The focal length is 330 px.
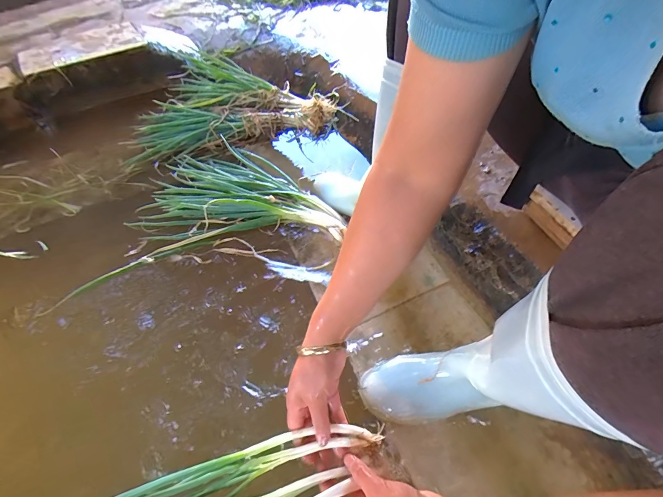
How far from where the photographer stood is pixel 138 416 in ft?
1.47

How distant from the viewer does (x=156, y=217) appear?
654 mm

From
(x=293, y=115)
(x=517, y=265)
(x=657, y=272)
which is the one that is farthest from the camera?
(x=293, y=115)

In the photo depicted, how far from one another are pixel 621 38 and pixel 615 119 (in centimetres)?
4.1

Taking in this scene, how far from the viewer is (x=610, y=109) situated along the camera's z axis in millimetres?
193

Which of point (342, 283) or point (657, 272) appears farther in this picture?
point (342, 283)

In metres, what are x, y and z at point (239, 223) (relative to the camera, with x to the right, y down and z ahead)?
(-0.179, -0.049, 0.636)

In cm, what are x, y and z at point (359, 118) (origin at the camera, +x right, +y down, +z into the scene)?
(7.0, -32.3, 81.3)

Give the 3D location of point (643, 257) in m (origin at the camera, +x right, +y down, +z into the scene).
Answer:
(0.145, 0.004, 0.153)

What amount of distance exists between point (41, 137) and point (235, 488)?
1.02 m

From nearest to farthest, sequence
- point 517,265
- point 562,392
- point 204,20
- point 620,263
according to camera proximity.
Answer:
point 620,263, point 562,392, point 517,265, point 204,20

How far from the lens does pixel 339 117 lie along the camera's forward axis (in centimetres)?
84.3

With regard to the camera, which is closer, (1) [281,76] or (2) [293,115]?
(2) [293,115]

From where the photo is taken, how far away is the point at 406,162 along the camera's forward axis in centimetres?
29.9

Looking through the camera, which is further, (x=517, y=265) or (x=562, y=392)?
(x=517, y=265)

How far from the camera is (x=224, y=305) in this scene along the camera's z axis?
539 millimetres

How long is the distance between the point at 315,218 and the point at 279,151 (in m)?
0.27

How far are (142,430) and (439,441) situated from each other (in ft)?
1.31

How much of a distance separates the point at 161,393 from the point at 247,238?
28.9cm

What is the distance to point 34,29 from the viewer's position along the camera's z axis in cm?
108.9

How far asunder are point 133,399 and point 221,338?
13.8cm

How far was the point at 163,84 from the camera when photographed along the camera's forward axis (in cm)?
94.1

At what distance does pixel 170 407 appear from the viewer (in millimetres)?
454
